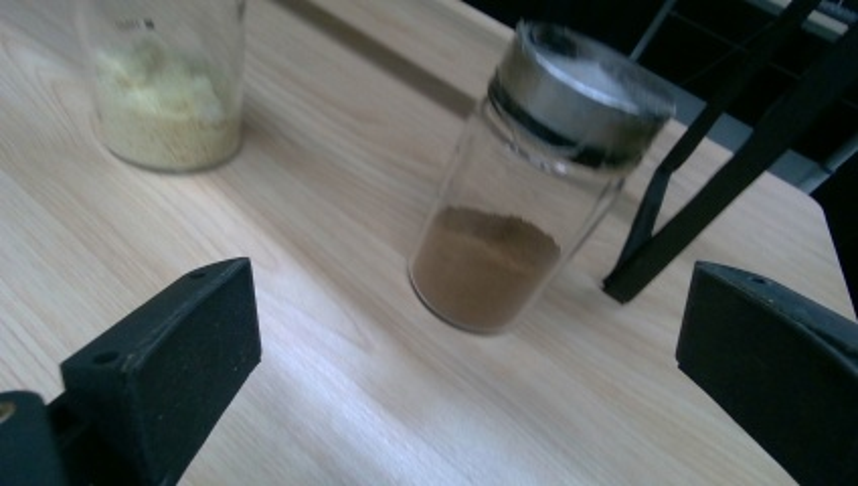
The width across the jar at pixel (569, 116) works out to 54 mm.
The length of the jar at pixel (569, 116) is about 114 mm.
